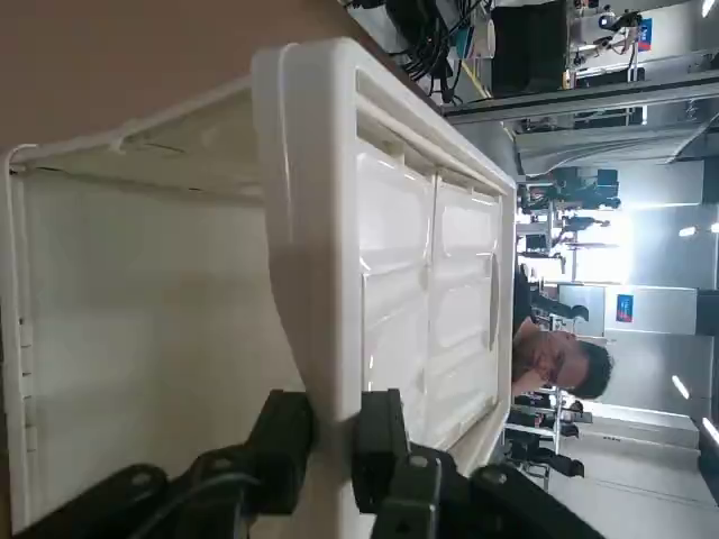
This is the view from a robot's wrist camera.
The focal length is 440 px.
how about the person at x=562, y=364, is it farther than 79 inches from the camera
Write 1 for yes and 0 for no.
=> 0
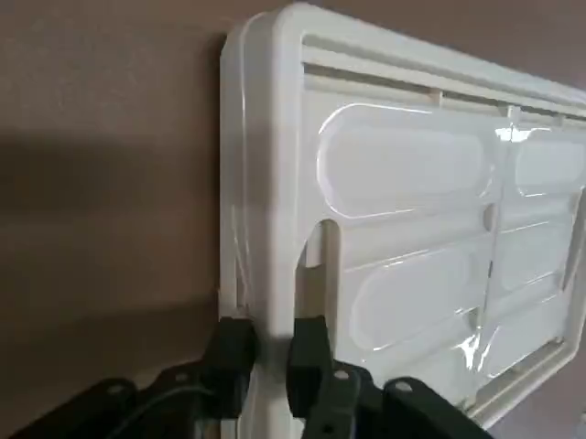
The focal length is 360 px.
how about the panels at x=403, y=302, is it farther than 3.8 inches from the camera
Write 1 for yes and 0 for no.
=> 1
